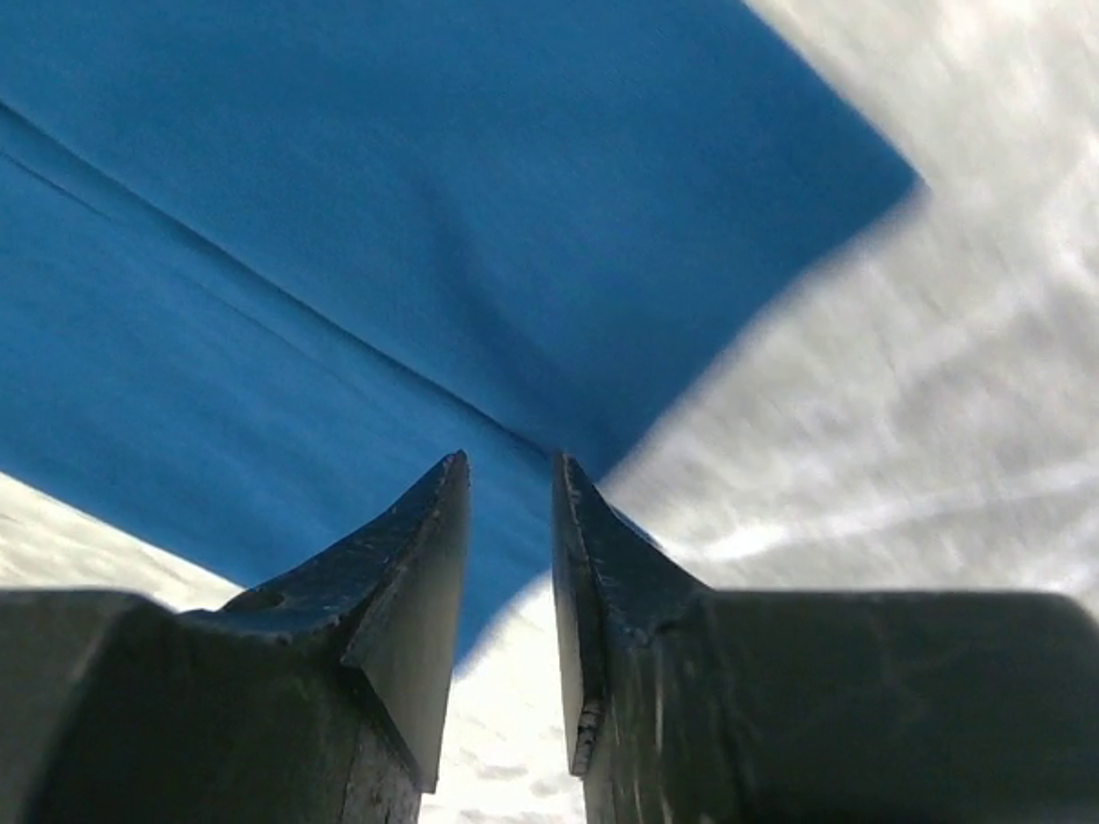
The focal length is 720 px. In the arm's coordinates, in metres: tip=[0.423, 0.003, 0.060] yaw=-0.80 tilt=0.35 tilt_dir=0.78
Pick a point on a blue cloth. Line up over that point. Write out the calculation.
Blue cloth: at (302, 225)
Where the gripper would land: (514, 370)
Error right in the picture ≈ -0.050 m
Error up in the picture ≈ 0.039 m
Picture right, in the arm's axes = (cos(yaw), sin(yaw)) = (cos(-0.80), sin(-0.80)) = (0.697, -0.717)
Picture up, in the arm's axes = (-sin(yaw), cos(yaw)) = (0.717, 0.697)
Move = error right · picture right + error up · picture up = -0.050 · (0.697, -0.717) + 0.039 · (0.717, 0.697) = (-0.007, 0.063) m
New position = tip + move = (0.423, 0.003) + (-0.007, 0.063) = (0.416, 0.066) m
Distance to move = √((-0.007)² + 0.063²) = 0.063 m
Lined up to begin with (within 0.02 m)? 0.063 ≥ 0.02, so no
